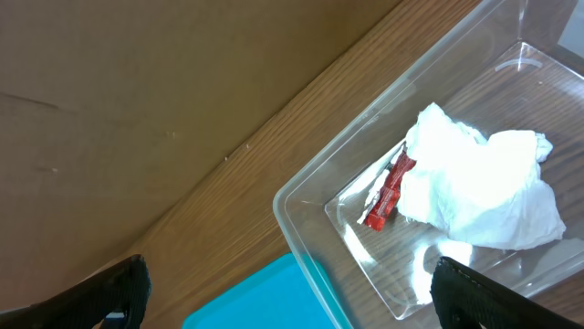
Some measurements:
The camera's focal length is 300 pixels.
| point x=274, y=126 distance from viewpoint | 47.4 cm. |
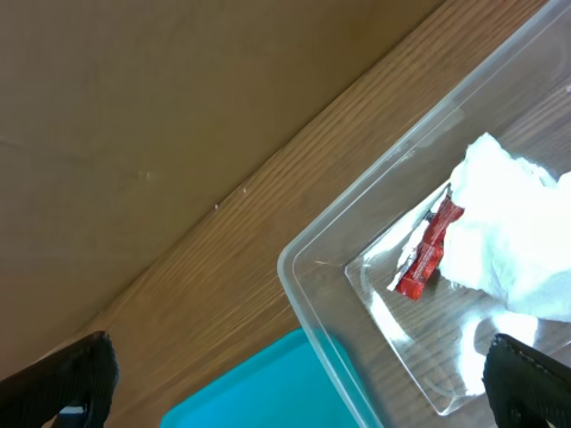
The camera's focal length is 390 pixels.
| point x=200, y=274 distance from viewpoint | 52.1 cm. |
